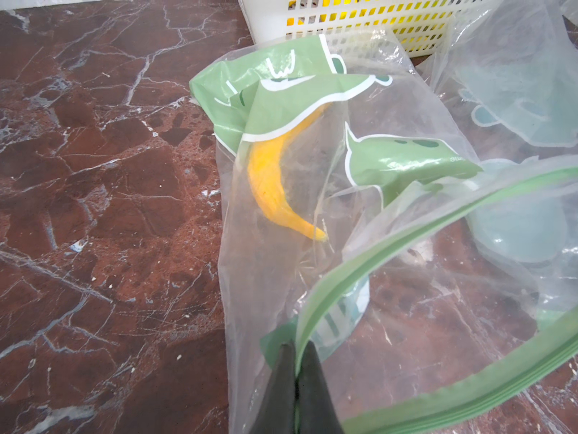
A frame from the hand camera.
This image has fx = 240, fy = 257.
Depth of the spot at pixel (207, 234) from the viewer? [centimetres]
21.6
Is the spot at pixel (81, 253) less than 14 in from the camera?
Yes.
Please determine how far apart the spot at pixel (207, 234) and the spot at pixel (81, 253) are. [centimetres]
10.1
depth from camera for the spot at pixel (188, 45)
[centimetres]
32.2
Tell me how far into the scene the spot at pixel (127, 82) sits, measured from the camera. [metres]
0.290
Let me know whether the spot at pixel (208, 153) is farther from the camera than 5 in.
Yes.
